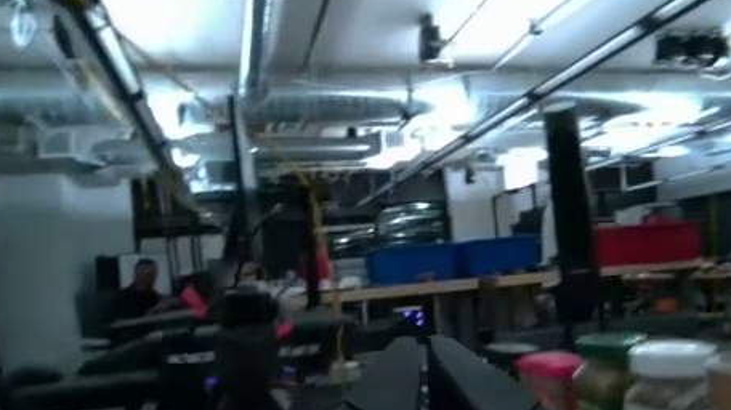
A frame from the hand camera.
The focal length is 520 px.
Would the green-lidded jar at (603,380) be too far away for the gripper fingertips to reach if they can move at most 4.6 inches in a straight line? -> yes
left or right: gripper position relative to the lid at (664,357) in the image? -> left
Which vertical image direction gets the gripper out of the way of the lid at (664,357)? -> up
